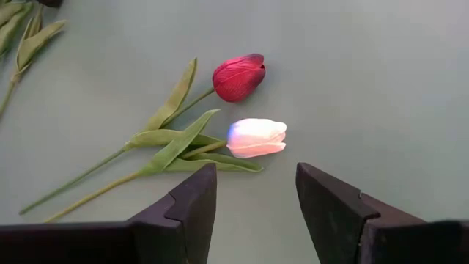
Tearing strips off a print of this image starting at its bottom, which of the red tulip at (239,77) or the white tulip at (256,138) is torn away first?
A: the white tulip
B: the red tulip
A
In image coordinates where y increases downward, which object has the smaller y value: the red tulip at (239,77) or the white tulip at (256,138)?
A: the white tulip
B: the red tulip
B
